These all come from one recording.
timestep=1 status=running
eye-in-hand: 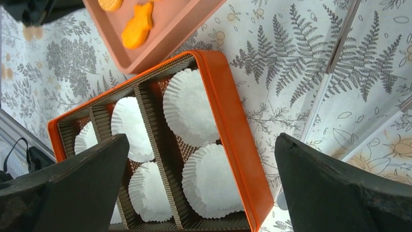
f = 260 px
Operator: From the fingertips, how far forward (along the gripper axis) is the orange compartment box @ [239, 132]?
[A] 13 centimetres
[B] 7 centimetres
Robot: B
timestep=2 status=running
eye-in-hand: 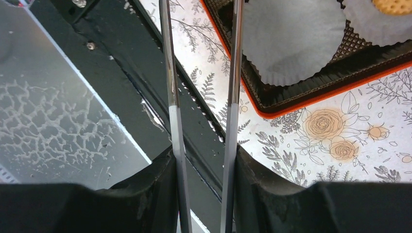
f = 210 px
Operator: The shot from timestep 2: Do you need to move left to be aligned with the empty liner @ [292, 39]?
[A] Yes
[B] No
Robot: B
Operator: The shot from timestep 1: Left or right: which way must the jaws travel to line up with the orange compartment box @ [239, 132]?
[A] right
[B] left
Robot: A
